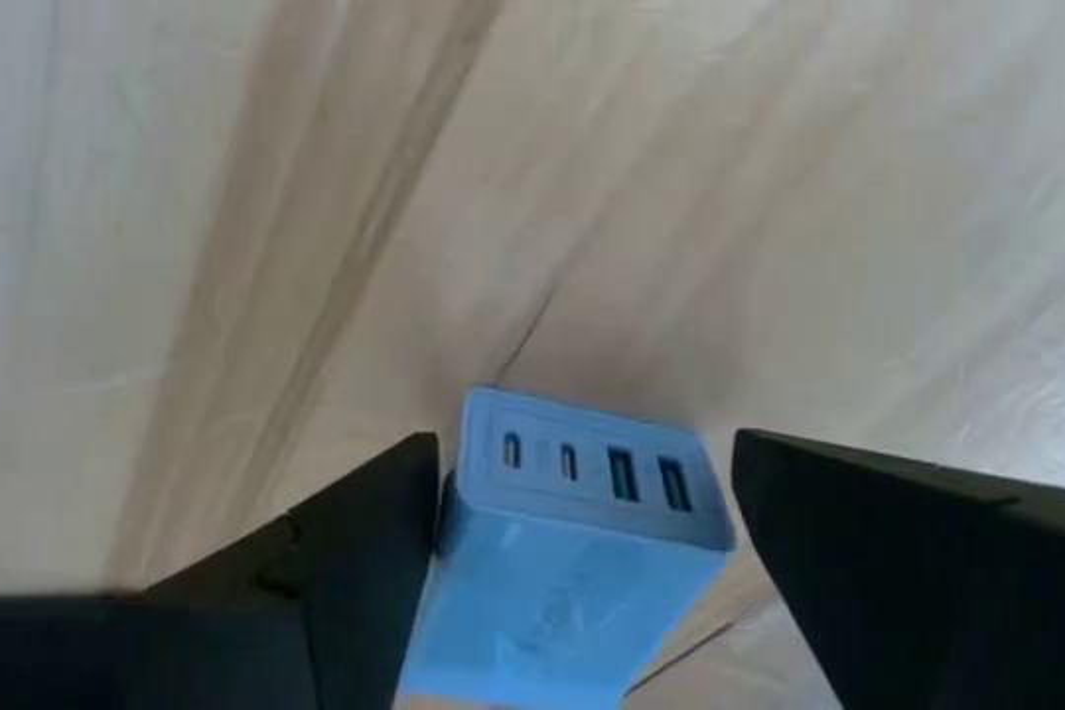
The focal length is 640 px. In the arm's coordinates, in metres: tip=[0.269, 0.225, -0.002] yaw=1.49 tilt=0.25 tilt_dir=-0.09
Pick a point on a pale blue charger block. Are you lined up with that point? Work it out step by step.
Pale blue charger block: pixel (576, 553)
Where the gripper would land: (595, 461)
Offset right in the image: about -0.004 m
Offset up in the image: about 0.002 m
Image right, in the arm's axes = (cos(yaw), sin(yaw)) = (cos(1.49), sin(1.49)) = (0.081, 0.997)
Image up, in the arm's axes = (-sin(yaw), cos(yaw)) = (-0.997, 0.081)
Move = offset right * image right + offset up * image up = -0.004 * (0.081, 0.997) + 0.002 * (-0.997, 0.081) = (-0.002, -0.004) m
Goal = tip + move = (0.269, 0.225) + (-0.002, -0.004) = (0.267, 0.221) m
Distance to move = sqrt((-0.002)^2 + (-0.004)^2) = 0.004 m
Lined up (within 0.02 m)? 0.004 < 0.02, so yes
